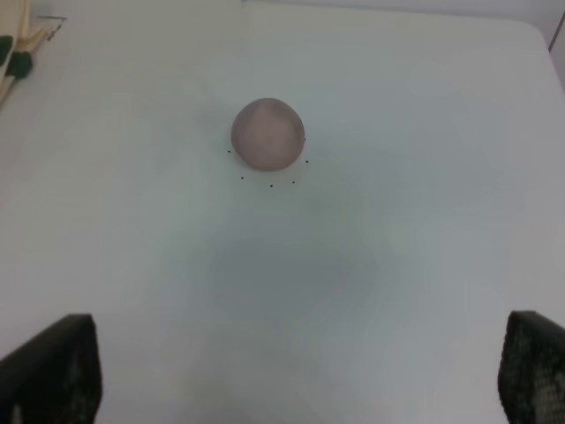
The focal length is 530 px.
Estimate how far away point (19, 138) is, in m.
0.543
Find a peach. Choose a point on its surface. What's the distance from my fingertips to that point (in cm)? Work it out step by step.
Where the fingertips would meet: at (301, 351), depth: about 12.0 cm
Peach: at (269, 132), depth: about 46.6 cm
Ahead = object depth - fingertip depth = 46.6 - 12.0 = 34.6 cm
Right of the fingertips: about -1.4 cm
Down from the fingertips: about -10.3 cm
Total distance = sqrt(ahead^2 + right^2 + down^2) = sqrt(34.6^2 + (-1.4)^2 + (-10.3)^2) = 36.1 cm
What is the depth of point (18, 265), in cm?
44.3
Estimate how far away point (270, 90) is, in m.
0.590
